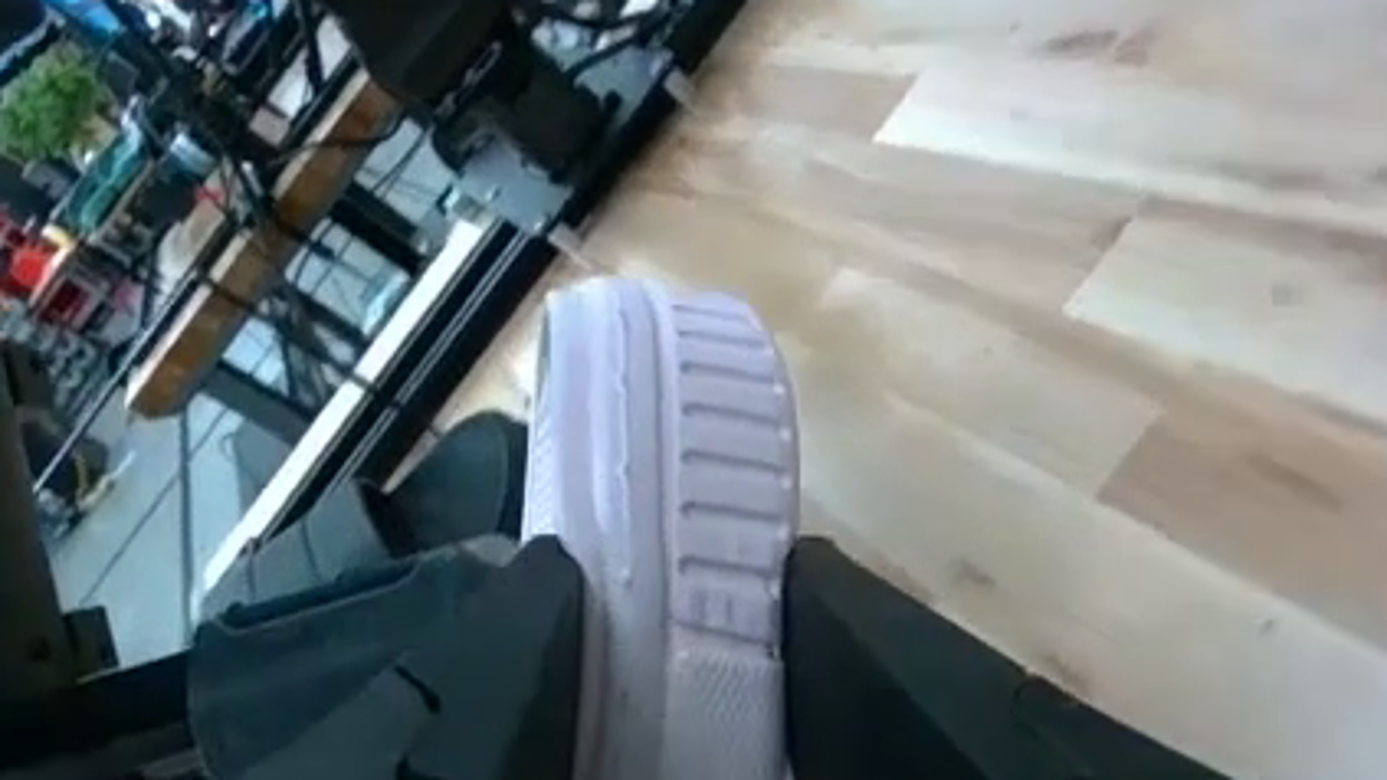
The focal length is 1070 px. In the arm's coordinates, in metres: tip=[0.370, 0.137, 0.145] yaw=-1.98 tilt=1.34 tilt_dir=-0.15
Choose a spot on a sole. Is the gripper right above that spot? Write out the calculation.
Sole: pixel (660, 473)
Where the gripper would land: (695, 591)
Error right in the image ≈ 0.007 m (measured in the arm's xy plane; from this camera angle, the point appears left of the landing spot)
Error up in the image ≈ 0.004 m
Image right, in the arm's axes = (cos(yaw), sin(yaw)) = (cos(-1.98), sin(-1.98)) = (-0.398, -0.917)
Image up, in the arm's axes = (-sin(yaw), cos(yaw)) = (0.917, -0.398)
Move = error right * image right + error up * image up = 0.007 * (-0.398, -0.917) + 0.004 * (0.917, -0.398) = (0.001, -0.008) m
Target = tip + move = (0.370, 0.137) + (0.001, -0.008) = (0.371, 0.129) m
Length of the move = sqrt(0.001^2 + (-0.008)^2) = 0.008 m
Lined up (within 0.02 m)? 0.008 < 0.02, so yes
